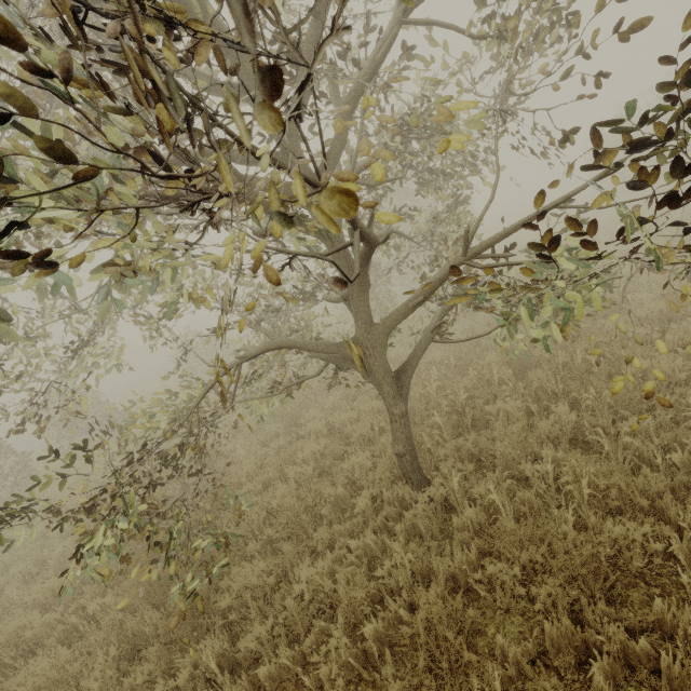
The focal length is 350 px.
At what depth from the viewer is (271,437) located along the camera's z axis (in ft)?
27.7

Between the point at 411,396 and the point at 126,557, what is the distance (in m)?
5.20

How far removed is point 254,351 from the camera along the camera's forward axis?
169 inches

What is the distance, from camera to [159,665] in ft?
11.5

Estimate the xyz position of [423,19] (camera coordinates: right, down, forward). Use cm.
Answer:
(73, -303, 322)

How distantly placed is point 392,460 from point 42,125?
17.7 feet

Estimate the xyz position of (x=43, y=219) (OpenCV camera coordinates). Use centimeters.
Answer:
(-159, -66, 182)

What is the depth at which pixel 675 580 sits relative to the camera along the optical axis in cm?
297

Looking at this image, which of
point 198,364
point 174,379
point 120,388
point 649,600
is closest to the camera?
point 649,600

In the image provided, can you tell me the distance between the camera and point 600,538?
10.2 ft

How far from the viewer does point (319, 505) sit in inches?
199

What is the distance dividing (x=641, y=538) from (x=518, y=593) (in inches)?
47.1

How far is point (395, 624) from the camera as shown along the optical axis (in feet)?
11.0

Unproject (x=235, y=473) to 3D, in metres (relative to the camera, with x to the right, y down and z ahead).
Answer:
(-2.13, 2.48, 6.70)

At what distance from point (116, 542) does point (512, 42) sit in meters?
5.66

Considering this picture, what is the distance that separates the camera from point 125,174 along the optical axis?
7.42 ft

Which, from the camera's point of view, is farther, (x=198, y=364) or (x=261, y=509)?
(x=198, y=364)

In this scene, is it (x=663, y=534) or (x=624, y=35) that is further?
(x=663, y=534)

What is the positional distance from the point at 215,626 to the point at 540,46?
6.51 m

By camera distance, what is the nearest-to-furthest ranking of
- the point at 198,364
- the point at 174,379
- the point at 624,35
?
the point at 624,35
the point at 198,364
the point at 174,379

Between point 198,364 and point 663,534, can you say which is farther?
point 198,364

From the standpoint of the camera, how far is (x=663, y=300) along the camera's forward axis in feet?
21.0

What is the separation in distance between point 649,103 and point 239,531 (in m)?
31.4
